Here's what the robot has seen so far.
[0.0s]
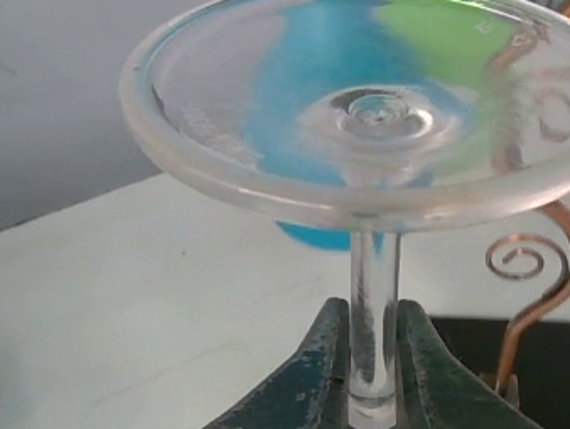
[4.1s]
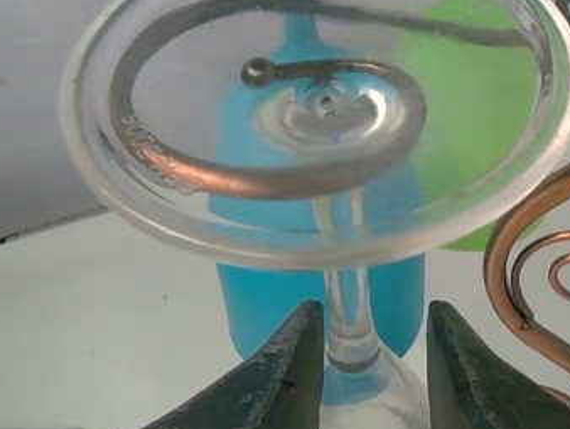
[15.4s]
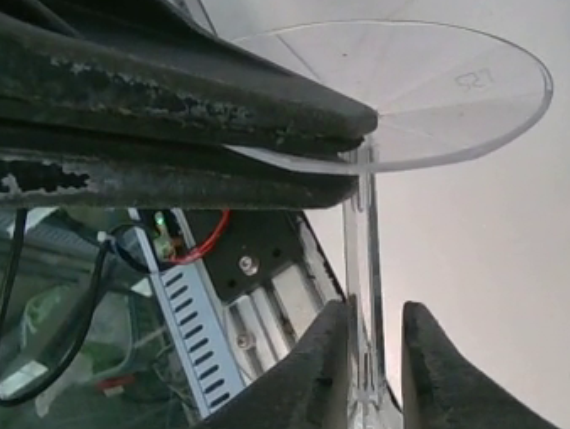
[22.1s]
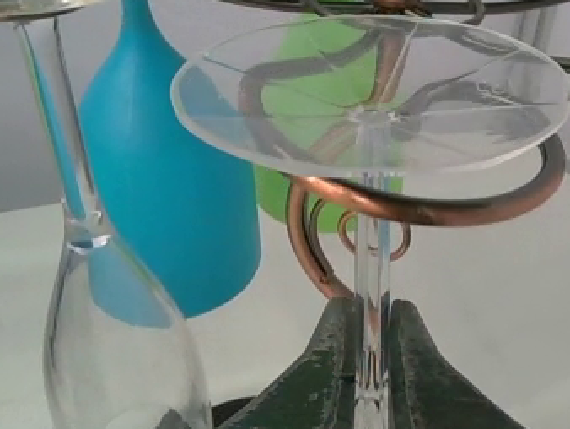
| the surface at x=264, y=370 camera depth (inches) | 19.2 |
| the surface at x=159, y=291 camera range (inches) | 8.7 |
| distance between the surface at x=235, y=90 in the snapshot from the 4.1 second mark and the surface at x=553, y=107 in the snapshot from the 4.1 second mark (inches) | 2.0 |
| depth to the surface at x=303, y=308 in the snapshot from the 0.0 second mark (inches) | 20.1 |
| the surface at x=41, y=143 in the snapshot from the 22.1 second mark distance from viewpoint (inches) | 27.0 |
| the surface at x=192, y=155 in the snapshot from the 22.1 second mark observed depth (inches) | 10.3 |
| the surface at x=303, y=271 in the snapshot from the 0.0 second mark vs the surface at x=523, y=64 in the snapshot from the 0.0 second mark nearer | surface at x=523, y=64 in the snapshot from the 0.0 second mark |
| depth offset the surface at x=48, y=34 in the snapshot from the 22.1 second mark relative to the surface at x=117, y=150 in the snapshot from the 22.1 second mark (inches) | -3.9 |
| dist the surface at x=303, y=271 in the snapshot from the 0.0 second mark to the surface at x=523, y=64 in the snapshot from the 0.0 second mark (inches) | 17.6 |
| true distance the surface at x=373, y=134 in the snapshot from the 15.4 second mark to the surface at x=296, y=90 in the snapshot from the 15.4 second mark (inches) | 0.5 |
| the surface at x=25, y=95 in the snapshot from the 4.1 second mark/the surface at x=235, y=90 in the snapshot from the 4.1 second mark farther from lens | surface at x=25, y=95 in the snapshot from the 4.1 second mark |
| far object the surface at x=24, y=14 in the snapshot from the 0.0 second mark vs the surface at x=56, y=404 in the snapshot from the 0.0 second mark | surface at x=24, y=14 in the snapshot from the 0.0 second mark |
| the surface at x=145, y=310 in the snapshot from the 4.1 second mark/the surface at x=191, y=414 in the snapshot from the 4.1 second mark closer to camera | surface at x=191, y=414 in the snapshot from the 4.1 second mark |
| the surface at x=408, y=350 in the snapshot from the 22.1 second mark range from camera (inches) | 4.2 |
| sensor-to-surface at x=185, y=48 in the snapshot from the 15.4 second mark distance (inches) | 3.9 |
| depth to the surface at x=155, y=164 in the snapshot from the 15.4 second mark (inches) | 3.0 |
